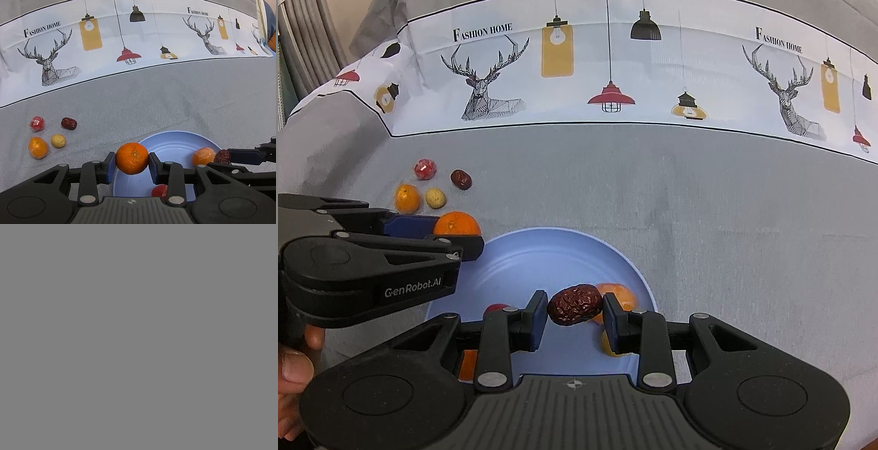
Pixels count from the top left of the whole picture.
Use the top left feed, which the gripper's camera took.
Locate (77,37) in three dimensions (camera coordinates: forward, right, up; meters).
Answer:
(0.411, -0.190, 0.241)

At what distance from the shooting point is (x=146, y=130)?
11.24 inches

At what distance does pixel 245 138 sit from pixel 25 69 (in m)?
0.645

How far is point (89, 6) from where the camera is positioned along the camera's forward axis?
384 mm

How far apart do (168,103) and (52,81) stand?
1.044 ft

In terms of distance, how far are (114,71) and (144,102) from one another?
0.145 m

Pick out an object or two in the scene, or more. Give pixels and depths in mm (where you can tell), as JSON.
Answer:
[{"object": "wrapped red fruit", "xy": [37, 124], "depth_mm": 254}, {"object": "small yellow fruit", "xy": [58, 140], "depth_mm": 238}, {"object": "printed white band", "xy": [117, 40]}, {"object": "blue plate", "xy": [170, 144], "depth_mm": 252}, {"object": "orange mandarin", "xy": [131, 161], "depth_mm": 140}, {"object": "orange fruit", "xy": [203, 156], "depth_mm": 214}]

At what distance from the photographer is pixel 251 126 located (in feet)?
0.964

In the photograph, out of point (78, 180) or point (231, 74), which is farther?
point (231, 74)

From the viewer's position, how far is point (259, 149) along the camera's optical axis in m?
0.123

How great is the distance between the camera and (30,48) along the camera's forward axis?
1.190 feet

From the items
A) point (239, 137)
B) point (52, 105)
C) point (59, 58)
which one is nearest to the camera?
point (239, 137)

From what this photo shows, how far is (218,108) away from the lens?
0.332 metres

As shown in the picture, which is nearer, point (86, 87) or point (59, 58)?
point (86, 87)

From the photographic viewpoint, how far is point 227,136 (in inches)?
10.91

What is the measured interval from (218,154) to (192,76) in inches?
12.00

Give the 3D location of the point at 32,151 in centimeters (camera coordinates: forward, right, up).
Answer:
(20.6, -18.2, -6.5)

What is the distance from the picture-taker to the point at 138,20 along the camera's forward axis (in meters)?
0.453
